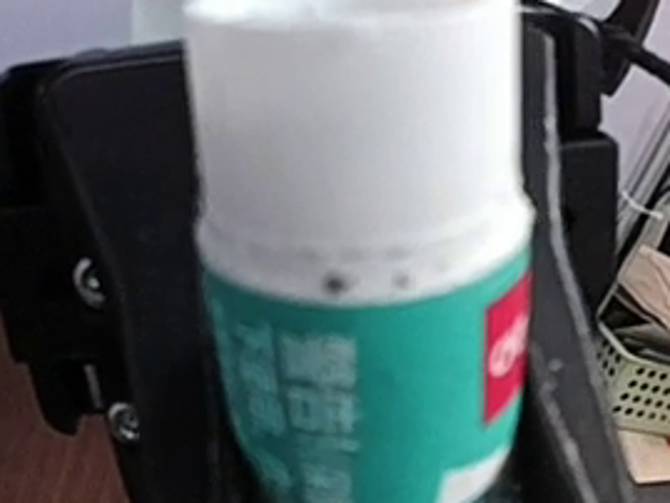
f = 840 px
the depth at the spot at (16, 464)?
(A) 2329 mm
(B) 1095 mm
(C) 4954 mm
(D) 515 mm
D
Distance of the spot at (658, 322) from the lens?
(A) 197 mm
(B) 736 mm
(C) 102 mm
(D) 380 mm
B
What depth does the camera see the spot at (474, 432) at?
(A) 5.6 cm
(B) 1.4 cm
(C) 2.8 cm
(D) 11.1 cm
A
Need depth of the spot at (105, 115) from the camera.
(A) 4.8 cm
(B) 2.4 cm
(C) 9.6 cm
C
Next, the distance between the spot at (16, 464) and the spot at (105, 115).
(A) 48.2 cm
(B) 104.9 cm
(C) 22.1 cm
A
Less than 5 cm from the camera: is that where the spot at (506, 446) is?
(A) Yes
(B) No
B
